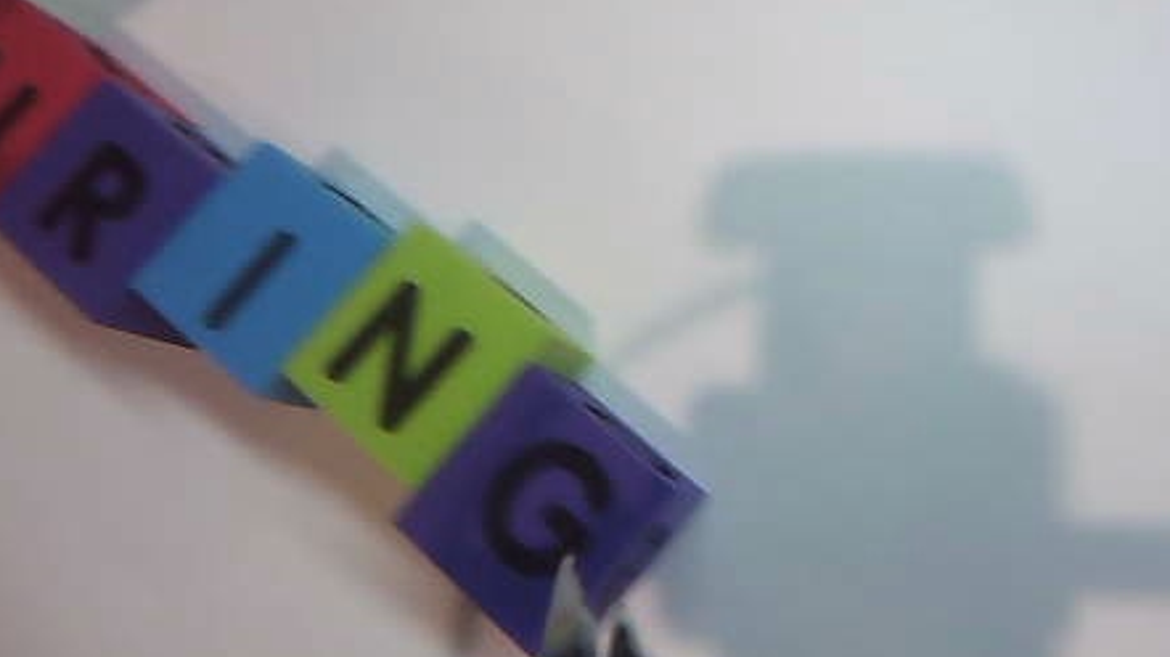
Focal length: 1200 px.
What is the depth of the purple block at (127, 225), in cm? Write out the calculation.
True size ≈ 5.2 cm
Endpoints: (67, 293), (203, 141)
Size in the image = √((203 - 67)² + (293 - 141)²) = 204 px
Depth = focal length · true size / size in the image = 1200 · 5.2 / 204 = 30.6 cm
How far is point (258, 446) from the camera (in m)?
0.354
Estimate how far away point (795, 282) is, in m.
0.346
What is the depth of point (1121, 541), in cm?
31.5
